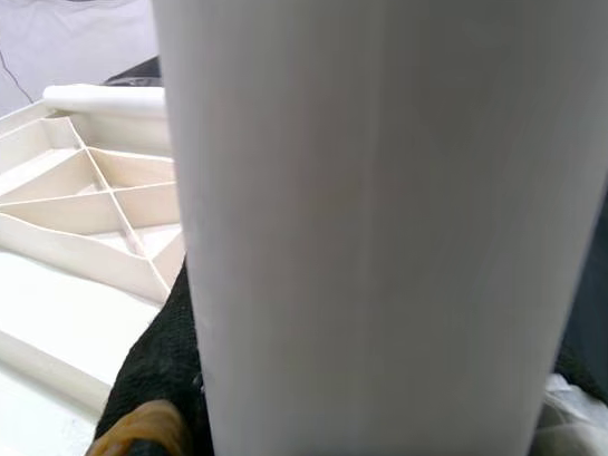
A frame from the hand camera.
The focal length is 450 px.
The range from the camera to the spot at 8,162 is 32 cm.
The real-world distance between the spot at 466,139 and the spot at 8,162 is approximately 36 cm.
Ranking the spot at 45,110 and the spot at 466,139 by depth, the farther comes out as the spot at 45,110.
